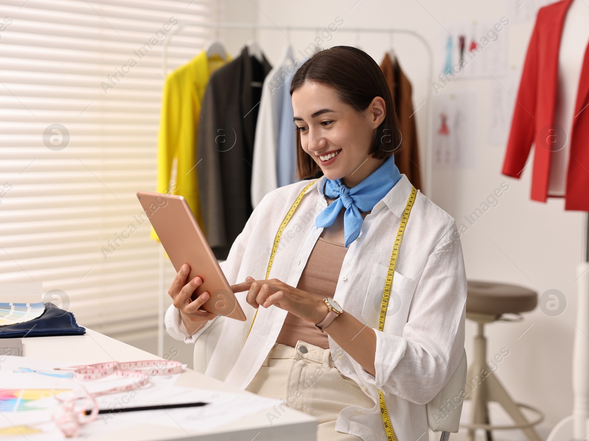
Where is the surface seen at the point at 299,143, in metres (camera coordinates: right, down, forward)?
(0.01, -0.21, 1.65)

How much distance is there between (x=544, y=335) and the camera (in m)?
2.70

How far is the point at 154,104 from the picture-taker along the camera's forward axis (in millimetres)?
3254

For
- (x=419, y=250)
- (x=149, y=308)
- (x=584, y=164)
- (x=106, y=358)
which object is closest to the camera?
(x=106, y=358)

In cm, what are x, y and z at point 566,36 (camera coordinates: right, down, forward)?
(99, -67, 219)

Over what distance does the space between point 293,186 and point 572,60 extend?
1.22 metres

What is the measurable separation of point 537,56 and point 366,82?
1213 millimetres

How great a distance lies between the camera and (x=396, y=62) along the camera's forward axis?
2.82m

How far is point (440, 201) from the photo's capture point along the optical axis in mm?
3058

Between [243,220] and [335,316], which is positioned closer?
[335,316]

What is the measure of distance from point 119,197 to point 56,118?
493mm

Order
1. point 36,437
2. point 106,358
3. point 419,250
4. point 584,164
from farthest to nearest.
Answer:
point 584,164
point 419,250
point 106,358
point 36,437

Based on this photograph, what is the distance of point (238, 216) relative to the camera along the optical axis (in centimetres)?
279

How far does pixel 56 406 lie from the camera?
2.76ft

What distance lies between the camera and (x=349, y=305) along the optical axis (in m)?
1.39

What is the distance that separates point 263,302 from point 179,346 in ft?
7.62

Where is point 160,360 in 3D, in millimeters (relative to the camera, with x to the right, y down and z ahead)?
(-231, 243, 1049)

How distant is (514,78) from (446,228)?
1.64 meters

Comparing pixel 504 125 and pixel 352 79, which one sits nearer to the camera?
pixel 352 79

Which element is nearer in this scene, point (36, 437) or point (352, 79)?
point (36, 437)

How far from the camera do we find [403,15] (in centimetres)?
310

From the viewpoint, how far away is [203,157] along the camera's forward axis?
108 inches

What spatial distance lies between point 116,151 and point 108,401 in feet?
7.93
